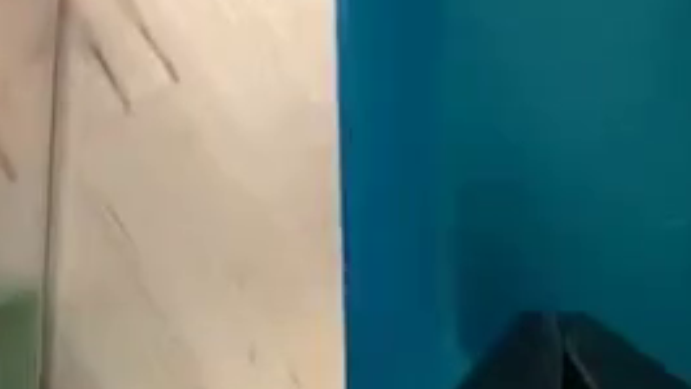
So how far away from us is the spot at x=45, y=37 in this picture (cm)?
Approximately 16.9 centimeters.

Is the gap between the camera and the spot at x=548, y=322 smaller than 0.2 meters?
yes

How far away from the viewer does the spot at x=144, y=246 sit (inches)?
About 6.6 inches from the camera.

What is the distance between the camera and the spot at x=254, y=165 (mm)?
The camera is 163 millimeters from the spot at x=254, y=165.

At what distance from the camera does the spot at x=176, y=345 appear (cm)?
The depth is 16.8 centimeters.

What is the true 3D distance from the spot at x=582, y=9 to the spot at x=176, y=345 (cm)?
That's roughly 9.8 centimeters.

